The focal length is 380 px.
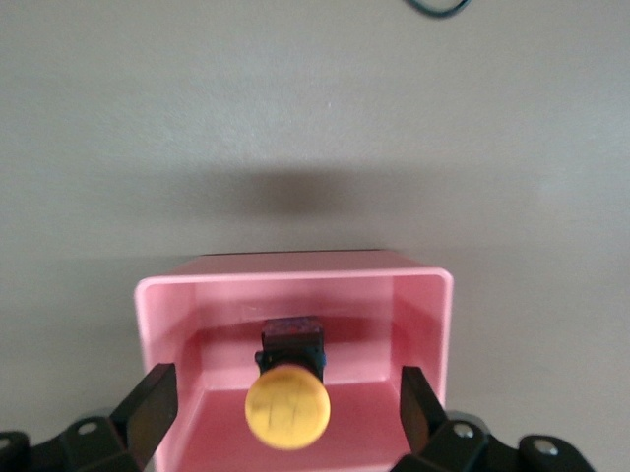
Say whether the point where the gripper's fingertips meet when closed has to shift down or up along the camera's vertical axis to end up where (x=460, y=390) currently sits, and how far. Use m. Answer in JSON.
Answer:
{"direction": "down", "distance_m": 0.051}

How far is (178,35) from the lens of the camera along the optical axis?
215 mm

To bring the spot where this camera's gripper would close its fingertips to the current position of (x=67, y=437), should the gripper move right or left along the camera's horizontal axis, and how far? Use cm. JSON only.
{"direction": "left", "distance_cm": 5.7}

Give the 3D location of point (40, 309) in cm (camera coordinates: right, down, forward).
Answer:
(-17.3, 4.5, 23.5)

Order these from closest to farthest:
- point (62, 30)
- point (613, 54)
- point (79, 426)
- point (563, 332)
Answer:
point (79, 426)
point (62, 30)
point (613, 54)
point (563, 332)

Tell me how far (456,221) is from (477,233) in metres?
0.02

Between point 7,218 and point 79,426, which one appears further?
point 7,218

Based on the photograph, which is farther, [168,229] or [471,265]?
[471,265]

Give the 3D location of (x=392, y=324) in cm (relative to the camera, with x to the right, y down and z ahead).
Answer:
(5.0, 5.8, 25.6)

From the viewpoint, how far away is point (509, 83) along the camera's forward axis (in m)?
0.24

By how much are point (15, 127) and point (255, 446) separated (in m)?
0.23

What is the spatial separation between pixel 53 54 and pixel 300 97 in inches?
5.50

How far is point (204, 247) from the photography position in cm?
23.7

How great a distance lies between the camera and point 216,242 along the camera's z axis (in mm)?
237

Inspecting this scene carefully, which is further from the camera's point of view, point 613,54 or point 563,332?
point 563,332

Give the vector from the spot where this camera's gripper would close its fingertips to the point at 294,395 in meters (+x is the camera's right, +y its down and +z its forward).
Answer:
(0.001, 0.009, 0.001)

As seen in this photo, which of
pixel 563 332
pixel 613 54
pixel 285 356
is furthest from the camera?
pixel 563 332

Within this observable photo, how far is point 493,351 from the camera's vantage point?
0.884 ft

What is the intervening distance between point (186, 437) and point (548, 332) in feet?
0.82

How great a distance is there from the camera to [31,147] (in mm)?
218

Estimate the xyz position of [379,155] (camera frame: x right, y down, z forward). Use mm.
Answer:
(39, -51, 237)

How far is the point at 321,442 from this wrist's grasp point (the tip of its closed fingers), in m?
0.08

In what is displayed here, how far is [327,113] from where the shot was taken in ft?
0.75

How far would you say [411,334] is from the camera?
0.743 ft

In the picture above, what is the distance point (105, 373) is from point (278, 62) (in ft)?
0.74

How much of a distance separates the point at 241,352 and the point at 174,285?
74 millimetres

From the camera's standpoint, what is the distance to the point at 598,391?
28.4 centimetres
